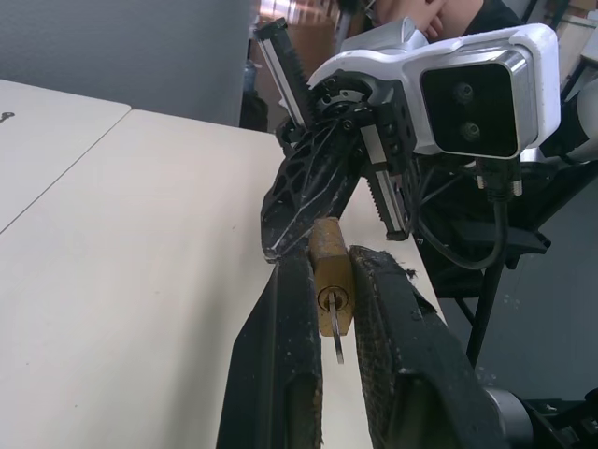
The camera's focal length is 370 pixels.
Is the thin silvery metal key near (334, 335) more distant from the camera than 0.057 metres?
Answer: yes
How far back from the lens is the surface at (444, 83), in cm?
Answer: about 14.6 centimetres
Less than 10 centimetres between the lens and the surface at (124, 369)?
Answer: no
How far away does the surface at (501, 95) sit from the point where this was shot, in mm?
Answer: about 135 millimetres
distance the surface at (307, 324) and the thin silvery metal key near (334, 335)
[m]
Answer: about 0.030 metres
